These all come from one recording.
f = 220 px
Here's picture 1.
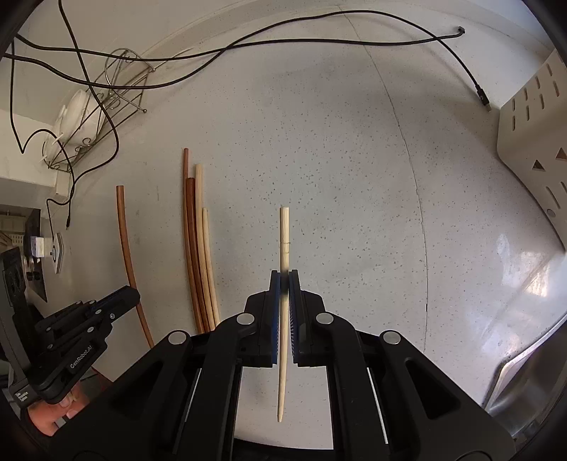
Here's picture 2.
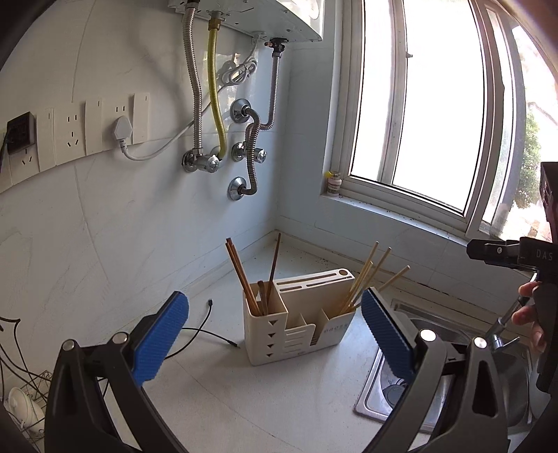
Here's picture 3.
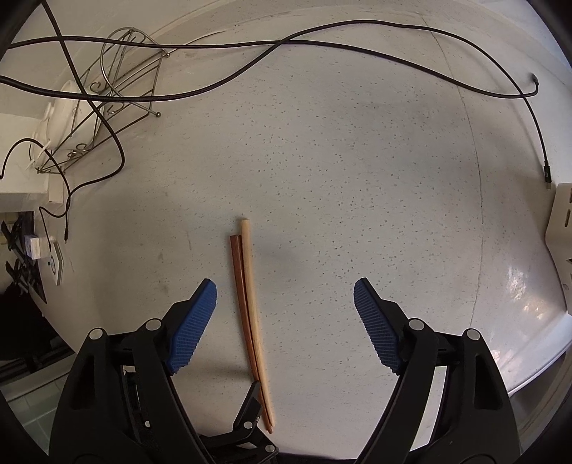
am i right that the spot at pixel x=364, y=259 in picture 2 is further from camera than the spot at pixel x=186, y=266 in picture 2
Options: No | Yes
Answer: Yes
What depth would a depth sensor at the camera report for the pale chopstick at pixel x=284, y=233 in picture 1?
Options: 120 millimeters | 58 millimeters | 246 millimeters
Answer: 120 millimeters
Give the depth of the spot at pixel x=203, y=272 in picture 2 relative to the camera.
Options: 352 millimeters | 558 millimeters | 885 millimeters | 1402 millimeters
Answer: 558 millimeters
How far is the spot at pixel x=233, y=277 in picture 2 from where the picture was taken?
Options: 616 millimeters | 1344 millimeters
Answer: 616 millimeters
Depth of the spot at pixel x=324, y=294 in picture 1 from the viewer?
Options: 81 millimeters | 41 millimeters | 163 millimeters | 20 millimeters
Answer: 163 millimeters
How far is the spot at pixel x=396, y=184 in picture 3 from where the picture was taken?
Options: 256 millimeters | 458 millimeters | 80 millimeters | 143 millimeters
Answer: 143 millimeters
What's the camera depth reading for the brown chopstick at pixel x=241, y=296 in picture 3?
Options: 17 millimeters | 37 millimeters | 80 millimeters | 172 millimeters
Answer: 172 millimeters
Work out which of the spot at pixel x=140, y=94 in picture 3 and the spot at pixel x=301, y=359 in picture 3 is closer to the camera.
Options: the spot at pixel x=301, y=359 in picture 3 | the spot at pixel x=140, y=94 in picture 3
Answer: the spot at pixel x=301, y=359 in picture 3
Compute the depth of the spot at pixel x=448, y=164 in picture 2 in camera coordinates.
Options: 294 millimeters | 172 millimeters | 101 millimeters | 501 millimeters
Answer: 501 millimeters
